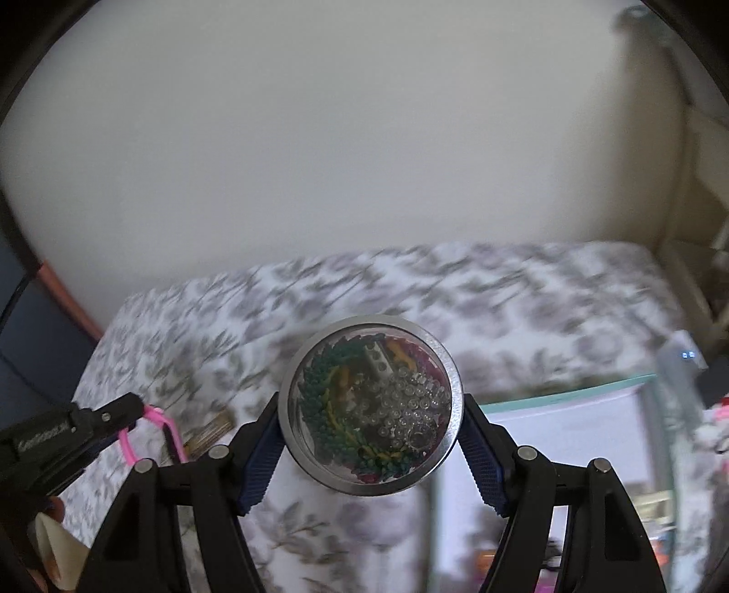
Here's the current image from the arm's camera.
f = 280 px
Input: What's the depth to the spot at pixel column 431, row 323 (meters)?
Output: 0.311 meters
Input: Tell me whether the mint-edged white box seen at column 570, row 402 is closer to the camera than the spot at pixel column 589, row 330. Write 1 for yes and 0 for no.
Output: 1
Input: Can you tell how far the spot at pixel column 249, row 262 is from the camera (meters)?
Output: 0.498 meters
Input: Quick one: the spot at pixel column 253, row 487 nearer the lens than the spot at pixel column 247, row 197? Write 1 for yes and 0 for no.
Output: 1
